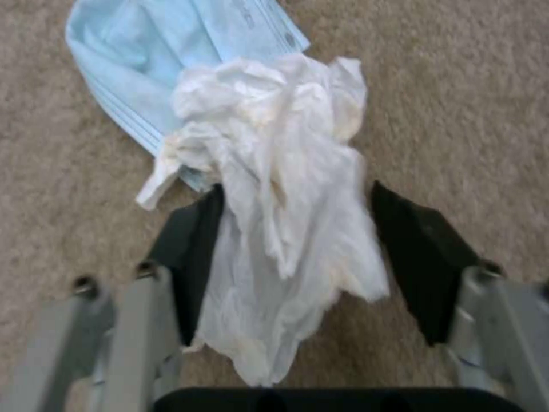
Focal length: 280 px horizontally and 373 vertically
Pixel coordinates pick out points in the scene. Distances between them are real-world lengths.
distance between pixel (484, 91) and pixel (85, 120): 200mm
farther from viewpoint pixel (388, 201) vs pixel (456, 79): Pixel (456, 79)
distance between pixel (501, 146) and pixel (456, 79): 32mm
distance camera to pixel (142, 202): 127mm
pixel (501, 146) camera range: 127mm
pixel (204, 250)/pixel (85, 120) farther from lens: Pixel (85, 120)
depth to pixel (484, 91): 135mm
